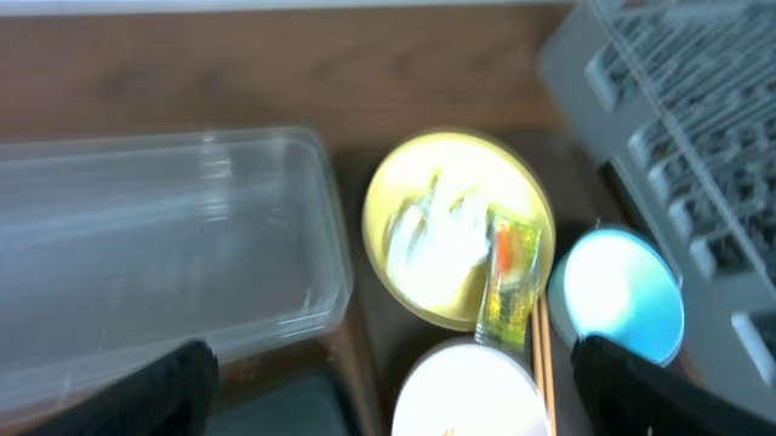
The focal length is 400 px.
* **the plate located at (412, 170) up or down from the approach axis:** down
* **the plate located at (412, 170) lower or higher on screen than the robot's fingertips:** higher
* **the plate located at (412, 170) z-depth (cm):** 39
